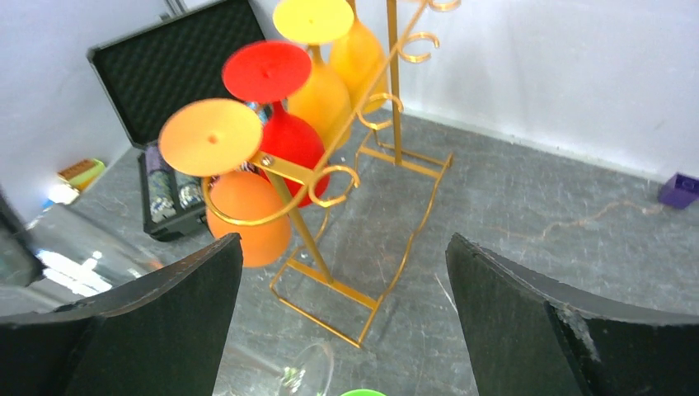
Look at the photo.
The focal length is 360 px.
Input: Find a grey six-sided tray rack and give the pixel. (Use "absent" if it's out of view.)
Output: absent
